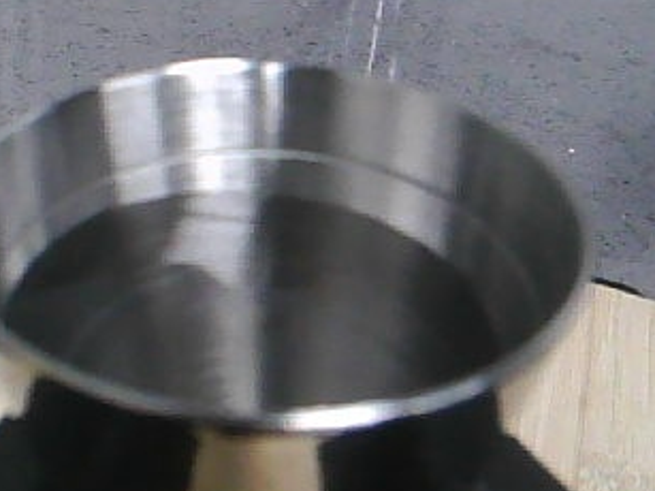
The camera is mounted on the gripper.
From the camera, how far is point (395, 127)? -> 9.9 centimeters.
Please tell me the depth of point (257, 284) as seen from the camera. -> I'd say 10.4 centimeters.
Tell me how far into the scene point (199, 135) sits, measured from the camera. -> Estimated at 10.0 centimeters.
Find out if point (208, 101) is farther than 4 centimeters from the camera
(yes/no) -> yes
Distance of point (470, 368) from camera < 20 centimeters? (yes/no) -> yes
